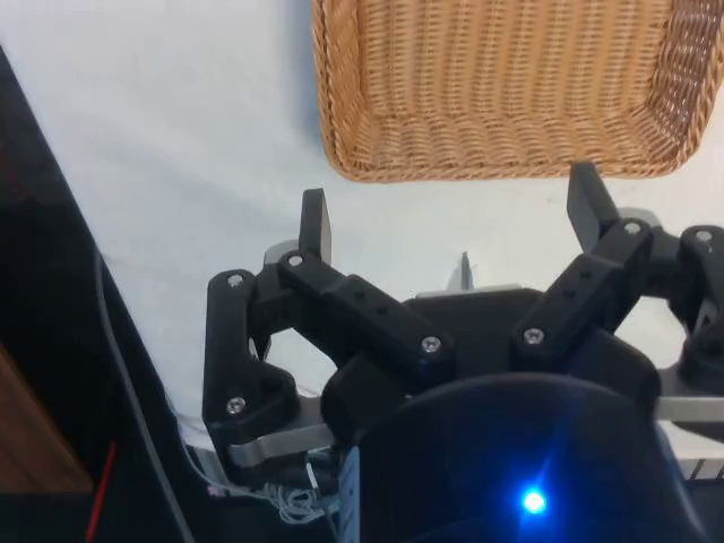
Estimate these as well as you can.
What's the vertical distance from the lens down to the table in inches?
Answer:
~20.4 inches.
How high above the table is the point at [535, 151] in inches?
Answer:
~1.5 inches.
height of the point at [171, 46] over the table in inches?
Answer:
~0.0 inches.
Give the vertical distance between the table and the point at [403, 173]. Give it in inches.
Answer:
~2.5 inches.
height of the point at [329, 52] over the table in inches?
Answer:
~2.4 inches.
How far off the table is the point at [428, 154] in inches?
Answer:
~1.7 inches.
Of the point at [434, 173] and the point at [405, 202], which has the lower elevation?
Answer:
The point at [405, 202].
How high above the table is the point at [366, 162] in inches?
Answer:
~2.1 inches.
